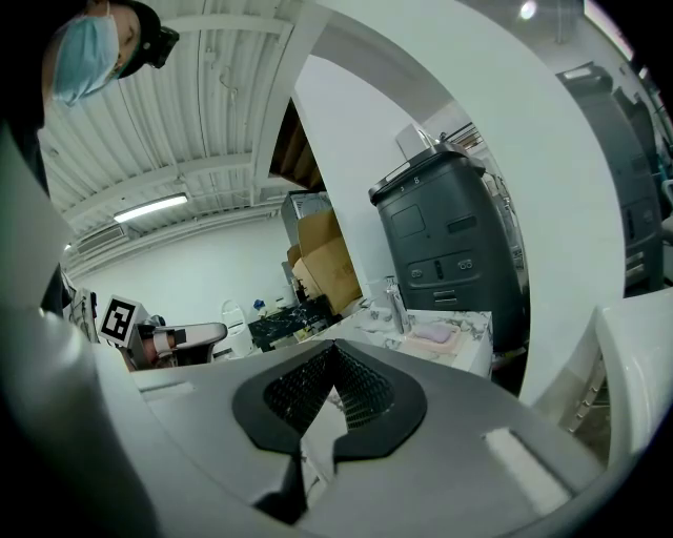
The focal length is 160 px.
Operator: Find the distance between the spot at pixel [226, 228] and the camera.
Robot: approximately 2997 mm
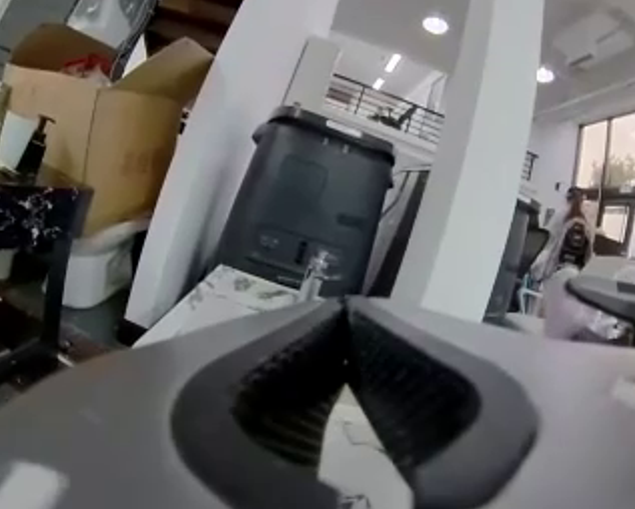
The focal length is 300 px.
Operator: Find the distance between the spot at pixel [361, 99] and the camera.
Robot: approximately 5072 mm
